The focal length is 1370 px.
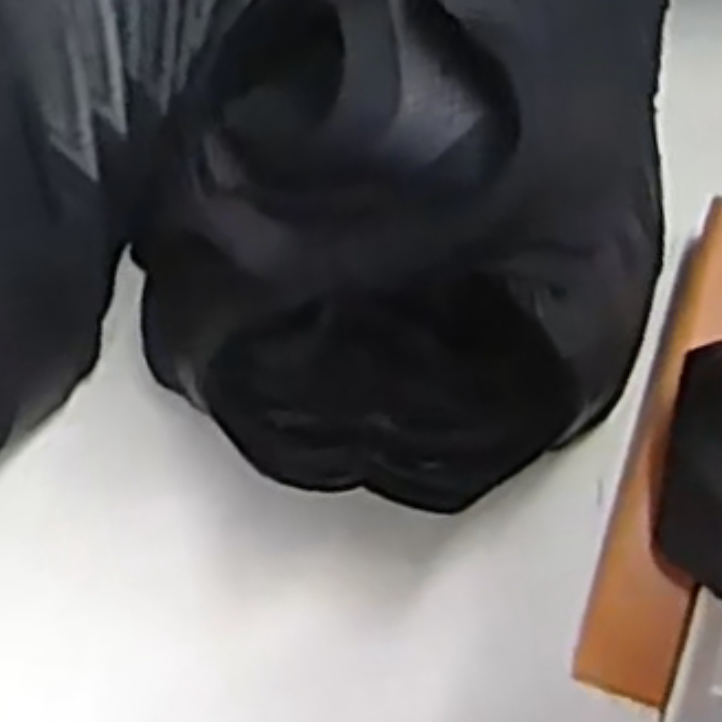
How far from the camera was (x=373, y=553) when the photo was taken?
1.624 ft

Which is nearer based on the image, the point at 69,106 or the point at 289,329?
the point at 289,329

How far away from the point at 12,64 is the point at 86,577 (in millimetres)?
181

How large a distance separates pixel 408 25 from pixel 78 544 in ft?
0.729

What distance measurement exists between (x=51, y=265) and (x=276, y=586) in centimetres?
13.9

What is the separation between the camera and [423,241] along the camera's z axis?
0.404 metres

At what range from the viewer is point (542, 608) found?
1.586 ft

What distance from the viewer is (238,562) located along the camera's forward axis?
49.0 cm

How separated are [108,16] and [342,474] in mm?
210

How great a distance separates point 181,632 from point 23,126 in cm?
18.2

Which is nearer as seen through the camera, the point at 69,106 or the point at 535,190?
the point at 535,190

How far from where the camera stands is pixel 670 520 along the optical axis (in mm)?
476

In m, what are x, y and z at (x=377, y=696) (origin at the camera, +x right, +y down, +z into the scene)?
(0.005, 0.113, 0.465)

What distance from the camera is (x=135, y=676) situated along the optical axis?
46.5cm

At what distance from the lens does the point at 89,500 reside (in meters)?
0.503

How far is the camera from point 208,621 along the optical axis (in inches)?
18.75

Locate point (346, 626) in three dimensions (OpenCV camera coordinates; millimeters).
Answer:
(-5, 92, 479)

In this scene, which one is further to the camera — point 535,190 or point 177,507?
point 177,507

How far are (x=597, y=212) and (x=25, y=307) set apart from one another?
0.200 meters

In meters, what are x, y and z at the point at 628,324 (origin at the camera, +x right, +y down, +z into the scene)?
(0.097, -0.013, 0.500)

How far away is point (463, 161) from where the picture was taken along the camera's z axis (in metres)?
0.397
